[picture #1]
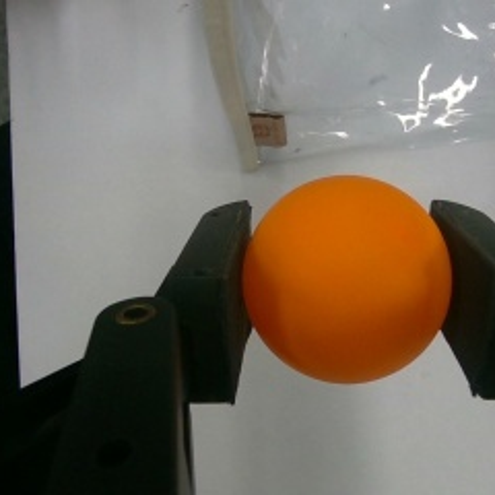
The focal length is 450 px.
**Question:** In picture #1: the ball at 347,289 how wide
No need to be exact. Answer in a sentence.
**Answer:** I'd put it at 4cm.

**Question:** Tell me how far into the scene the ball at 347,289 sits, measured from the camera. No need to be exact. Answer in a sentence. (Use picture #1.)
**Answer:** The camera is 8cm from the ball at 347,289.

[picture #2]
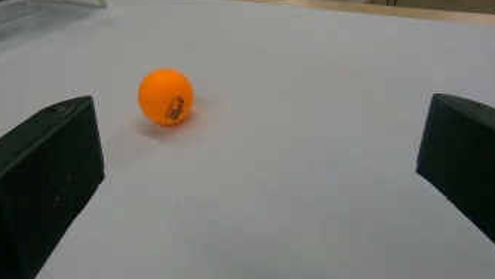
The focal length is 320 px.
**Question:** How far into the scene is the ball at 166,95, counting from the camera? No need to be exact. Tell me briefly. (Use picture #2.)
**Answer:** 22cm or so.

